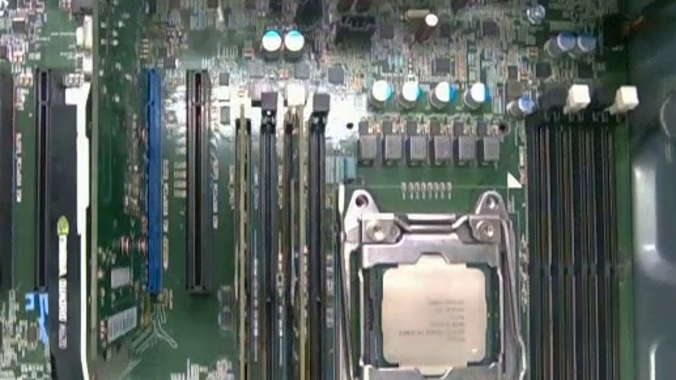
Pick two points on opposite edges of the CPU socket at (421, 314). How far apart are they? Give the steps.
True span: about 7.4 cm
Edge pixels: (340, 314), (519, 314)
Span in the image = 519 - 340 = 179 px
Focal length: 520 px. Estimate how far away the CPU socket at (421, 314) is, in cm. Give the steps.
Depth = focal length * true span / span in the image = 520 * 7.4 / 179 = 21.5 cm
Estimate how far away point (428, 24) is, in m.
0.210
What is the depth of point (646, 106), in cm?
21.7
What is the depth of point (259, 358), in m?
0.212
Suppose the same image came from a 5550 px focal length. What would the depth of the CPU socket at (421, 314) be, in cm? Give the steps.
Depth = focal length * true span / span in the image = 5550 * 7.4 / 179 = 229.4 cm
